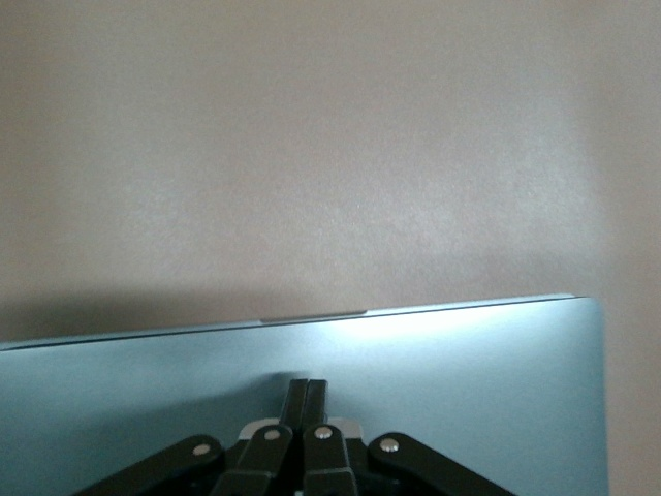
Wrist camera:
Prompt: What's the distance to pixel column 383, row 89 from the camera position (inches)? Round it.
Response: About 9 inches.

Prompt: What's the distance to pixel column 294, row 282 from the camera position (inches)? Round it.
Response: About 8 inches.

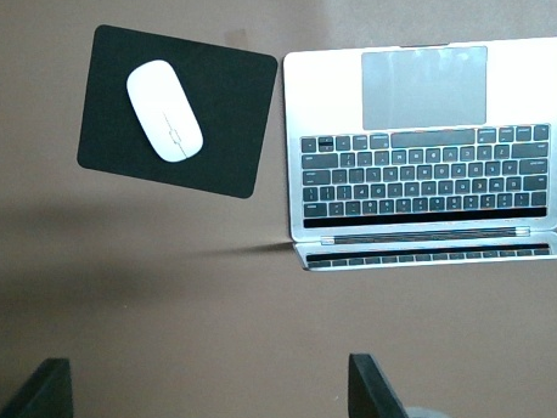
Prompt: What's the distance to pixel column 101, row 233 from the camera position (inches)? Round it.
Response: About 21 inches.

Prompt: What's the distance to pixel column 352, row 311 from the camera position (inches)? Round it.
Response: About 22 inches.

